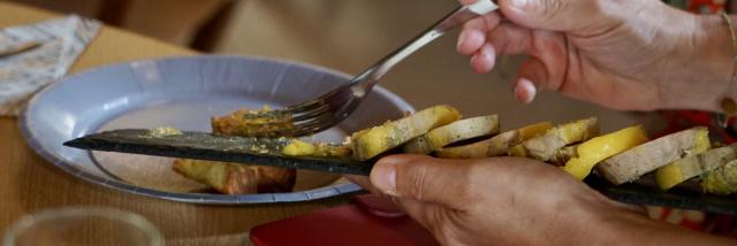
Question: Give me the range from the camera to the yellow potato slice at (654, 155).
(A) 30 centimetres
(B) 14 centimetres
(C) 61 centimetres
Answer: C

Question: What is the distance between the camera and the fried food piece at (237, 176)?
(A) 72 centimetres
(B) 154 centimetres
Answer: A

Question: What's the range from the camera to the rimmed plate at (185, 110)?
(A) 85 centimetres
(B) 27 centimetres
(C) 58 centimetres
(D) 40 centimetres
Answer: A

